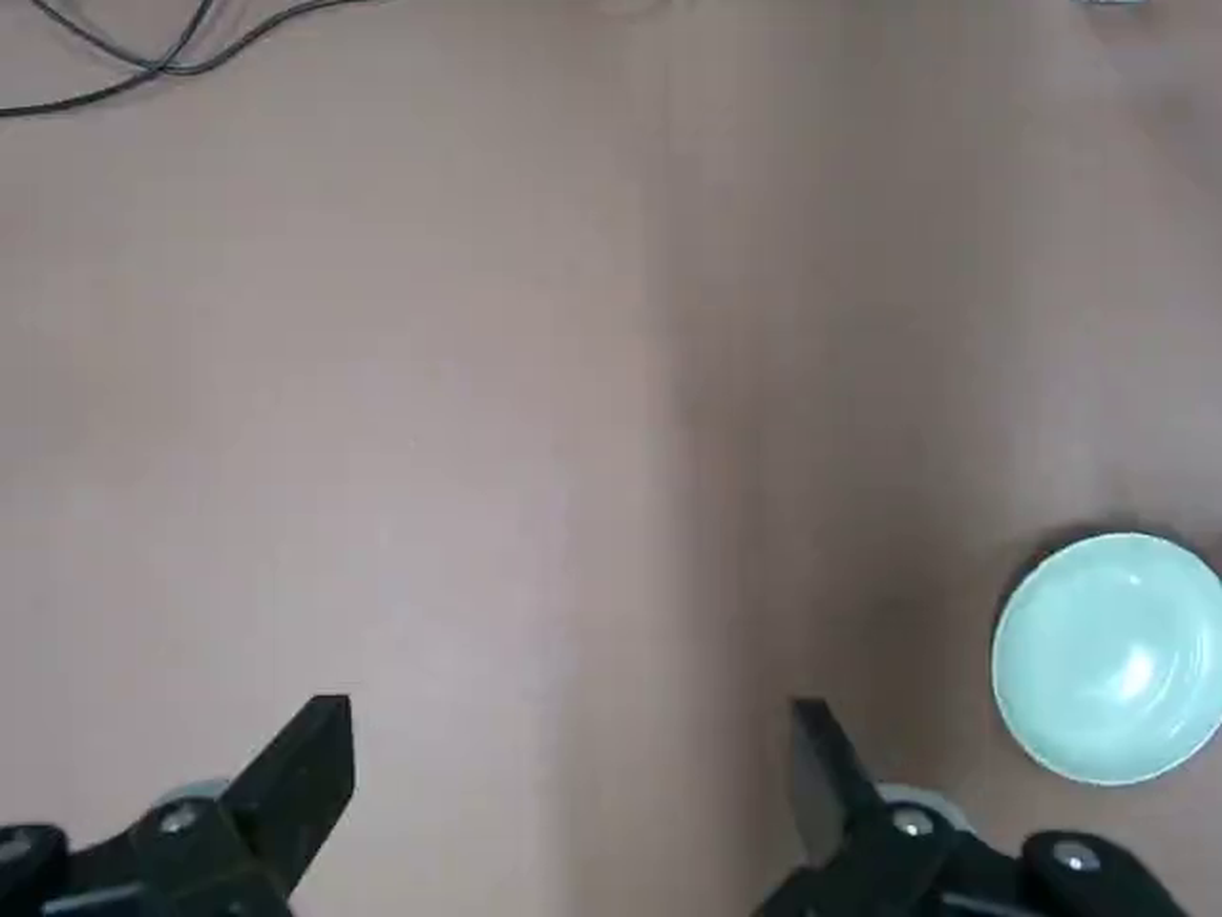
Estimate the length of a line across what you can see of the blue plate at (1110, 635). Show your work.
True size ≈ 20.1 cm
Edges: (1107, 535), (1107, 784)
Size in the image = 784 - 535 = 249 px
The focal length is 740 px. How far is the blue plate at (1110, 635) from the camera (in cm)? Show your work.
Depth = focal length × true size / size in the image = 740 × 20.1 / 249 = 59.7 cm
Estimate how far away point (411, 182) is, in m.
0.557
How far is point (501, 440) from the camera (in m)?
0.573
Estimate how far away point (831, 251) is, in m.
0.573
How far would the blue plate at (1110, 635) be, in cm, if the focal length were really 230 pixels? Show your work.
Depth = focal length × true size / size in the image = 230 × 20.1 / 249 = 18.6 cm
